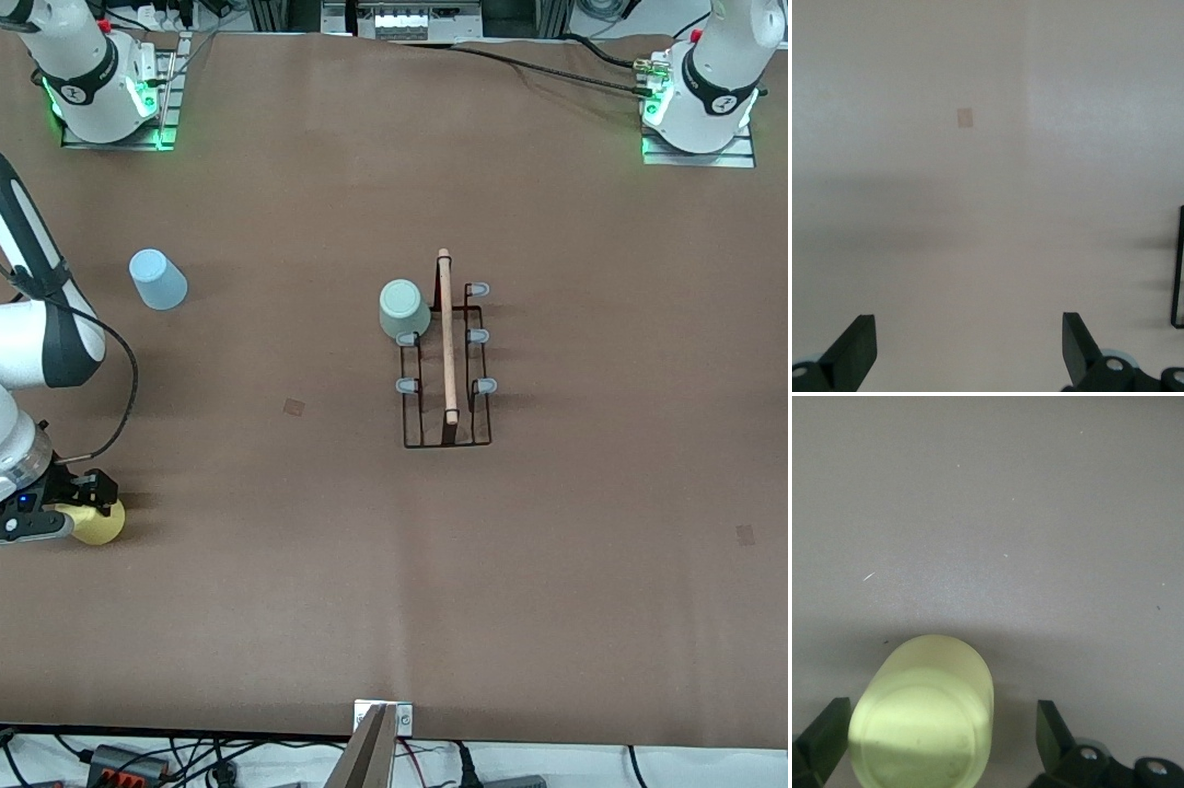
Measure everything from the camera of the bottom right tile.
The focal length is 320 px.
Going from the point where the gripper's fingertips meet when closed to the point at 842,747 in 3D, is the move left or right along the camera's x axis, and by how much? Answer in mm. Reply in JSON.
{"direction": "left", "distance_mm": 43}

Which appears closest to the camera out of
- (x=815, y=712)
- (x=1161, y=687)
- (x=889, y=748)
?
(x=889, y=748)

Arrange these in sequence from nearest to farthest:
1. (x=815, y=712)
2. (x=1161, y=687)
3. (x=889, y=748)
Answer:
(x=889, y=748) → (x=815, y=712) → (x=1161, y=687)

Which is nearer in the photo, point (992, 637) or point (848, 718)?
point (848, 718)

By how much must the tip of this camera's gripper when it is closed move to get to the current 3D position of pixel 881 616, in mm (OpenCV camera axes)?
(-48, -44, 38)

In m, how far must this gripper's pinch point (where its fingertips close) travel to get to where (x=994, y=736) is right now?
0.055

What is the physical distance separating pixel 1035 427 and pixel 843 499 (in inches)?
5.56

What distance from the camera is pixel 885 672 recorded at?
13.3 cm

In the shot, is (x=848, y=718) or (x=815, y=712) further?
(x=815, y=712)

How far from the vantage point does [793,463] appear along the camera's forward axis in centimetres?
20.4

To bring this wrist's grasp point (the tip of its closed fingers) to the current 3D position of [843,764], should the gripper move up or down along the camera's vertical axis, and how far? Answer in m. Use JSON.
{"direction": "down", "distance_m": 0.047}

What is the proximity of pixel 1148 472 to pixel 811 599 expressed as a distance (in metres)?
0.245

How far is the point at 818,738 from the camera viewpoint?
0.370ft

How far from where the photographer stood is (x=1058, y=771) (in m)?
0.098

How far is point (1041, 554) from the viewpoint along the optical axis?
21.4 centimetres

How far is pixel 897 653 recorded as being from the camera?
0.539 ft

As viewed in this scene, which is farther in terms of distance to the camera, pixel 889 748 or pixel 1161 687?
pixel 1161 687

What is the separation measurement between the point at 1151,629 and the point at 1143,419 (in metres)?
0.149

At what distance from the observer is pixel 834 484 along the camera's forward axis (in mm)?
205

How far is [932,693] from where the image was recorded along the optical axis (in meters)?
0.119

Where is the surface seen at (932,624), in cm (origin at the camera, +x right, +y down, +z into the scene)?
(-3.6, 2.1, 20.3)

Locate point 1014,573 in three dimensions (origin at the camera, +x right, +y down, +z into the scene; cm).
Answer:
(1.7, -1.2, 21.1)

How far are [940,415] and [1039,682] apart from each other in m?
0.193

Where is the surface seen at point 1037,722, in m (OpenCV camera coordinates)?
(0.023, 0.060, 0.147)

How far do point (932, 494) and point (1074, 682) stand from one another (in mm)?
155

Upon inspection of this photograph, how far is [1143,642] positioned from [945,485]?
169 mm

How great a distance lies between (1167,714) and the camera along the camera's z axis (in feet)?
0.697
